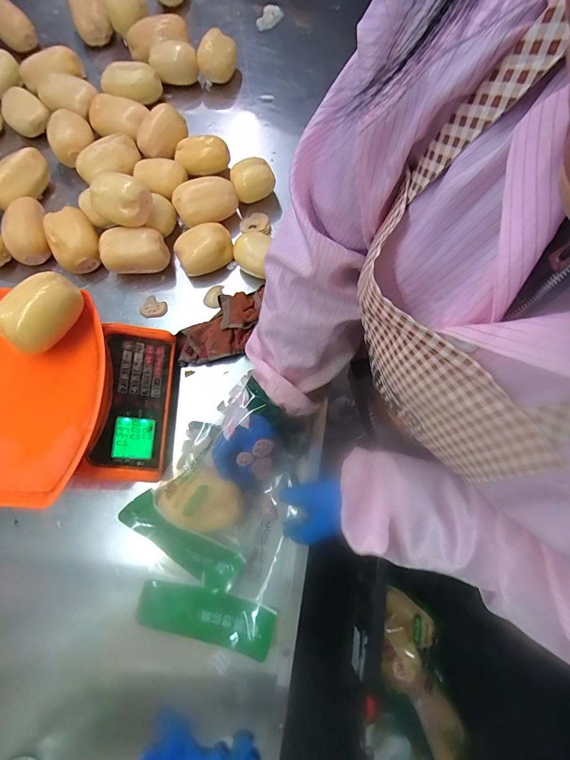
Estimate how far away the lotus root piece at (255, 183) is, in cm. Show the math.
Edge pixels: (244, 159), (262, 200)
True span ~ 8.3 cm
Span in pixels = sqrt((262 - 244)**2 + (200 - 159)**2) = 45 px
Focal length ~ 350 px
Depth = focal length * true span / span in pixels = 350 * 8.3 / 45 = 64.6 cm
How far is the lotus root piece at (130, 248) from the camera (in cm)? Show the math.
Edge pixels: (98, 250), (169, 250)
True span ~ 12.1 cm
Span in pixels = 169 - 98 = 71 px
Depth = focal length * true span / span in pixels = 350 * 12.1 / 71 = 59.6 cm
